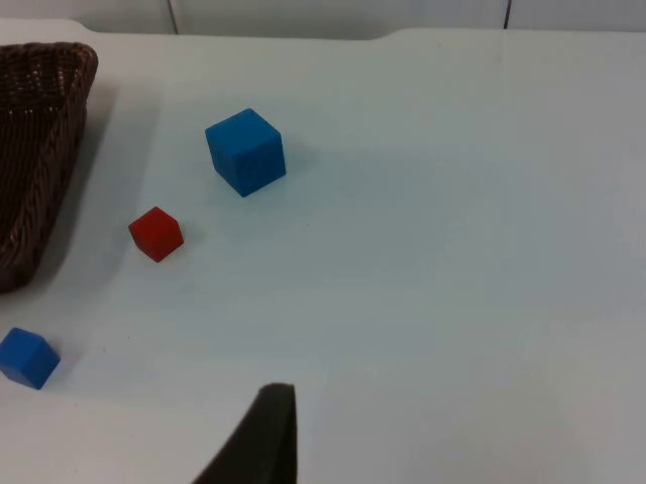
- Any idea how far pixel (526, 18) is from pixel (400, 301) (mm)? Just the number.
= 419
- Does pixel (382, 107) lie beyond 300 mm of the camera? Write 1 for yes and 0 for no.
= 1
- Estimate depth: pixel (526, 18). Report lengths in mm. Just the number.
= 702
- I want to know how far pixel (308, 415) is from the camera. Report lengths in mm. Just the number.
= 417
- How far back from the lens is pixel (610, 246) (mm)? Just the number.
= 497
